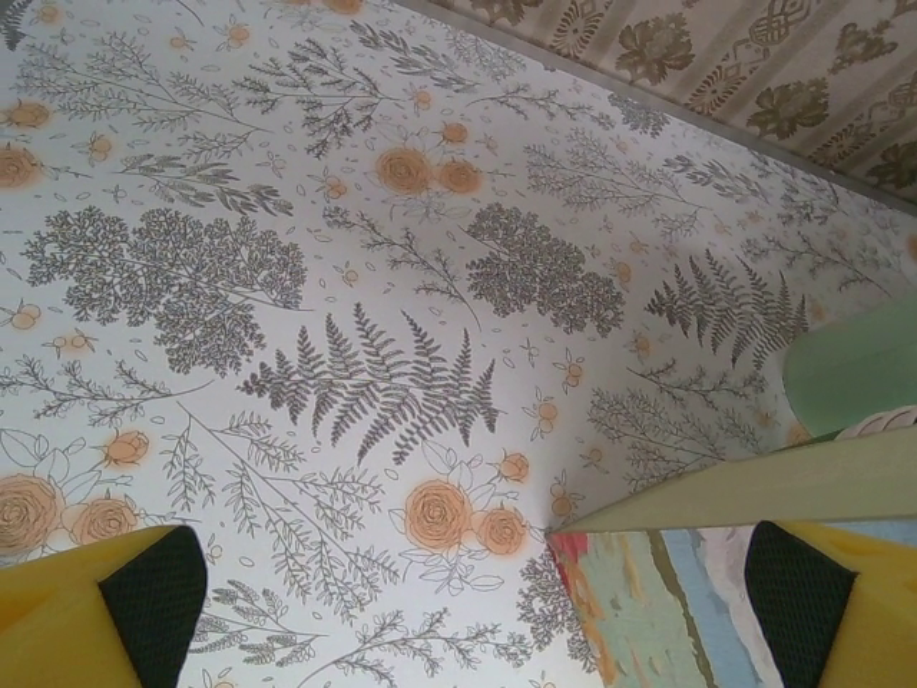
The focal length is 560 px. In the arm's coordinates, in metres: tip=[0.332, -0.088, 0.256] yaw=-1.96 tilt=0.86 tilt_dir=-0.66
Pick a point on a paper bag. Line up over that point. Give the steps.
Paper bag: at (717, 575)
Spot straight below the gripper: (344, 559)
Offset right in the image ≈ 0.121 m
Offset up in the image ≈ -0.008 m
Image right, in the arm's axes = (cos(yaw), sin(yaw)) = (cos(-1.96), sin(-1.96)) = (-0.379, -0.925)
Image up, in the arm's axes = (-sin(yaw), cos(yaw)) = (0.925, -0.379)
Move = offset right × image right + offset up × image up = 0.121 × (-0.379, -0.925) + (-0.008) × (0.925, -0.379) = (-0.053, -0.109) m
New position = tip + move = (0.332, -0.088) + (-0.053, -0.109) = (0.279, -0.197) m
Distance to move = √((-0.053)² + (-0.109)²) = 0.121 m
Lined up already (within 0.02 m)? 0.121 ≥ 0.02, so no
